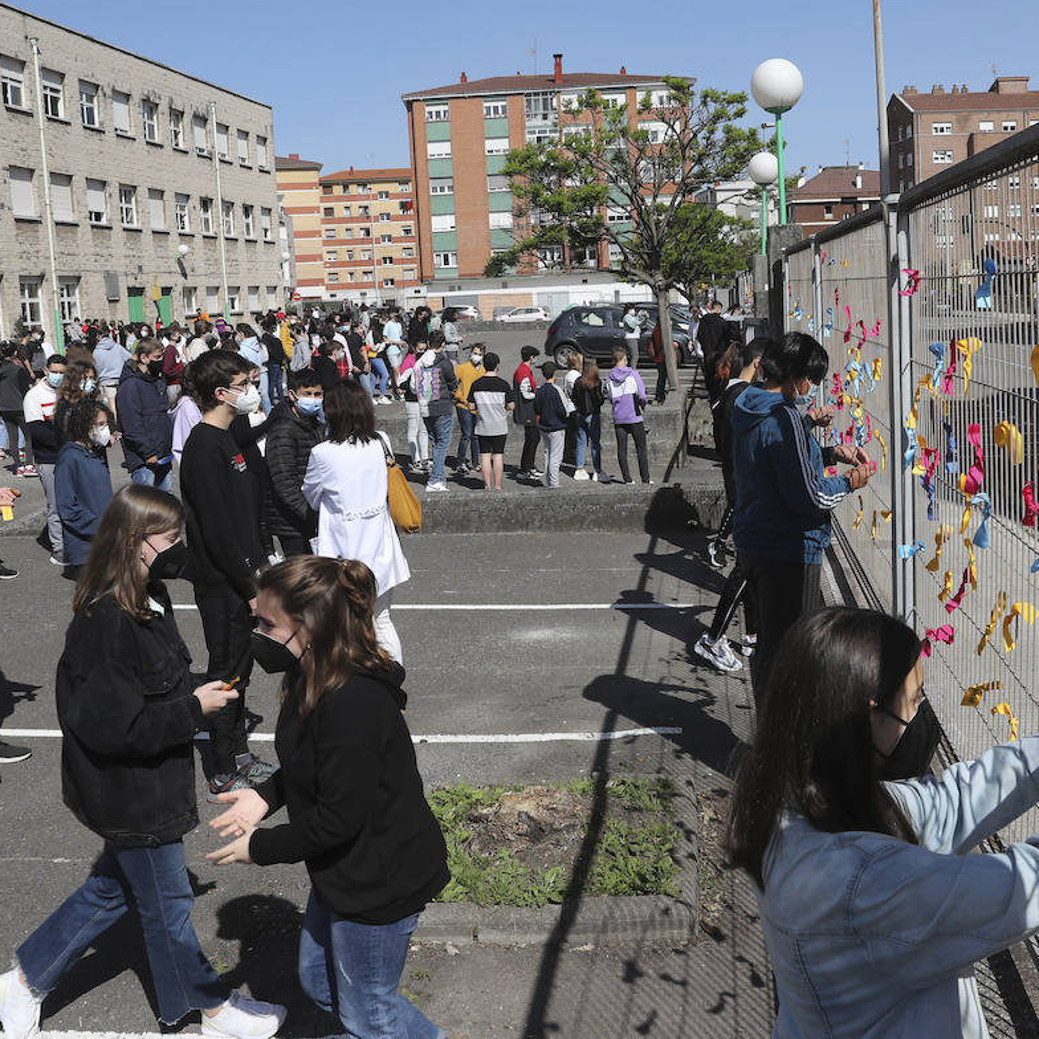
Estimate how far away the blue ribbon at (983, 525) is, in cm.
375.0
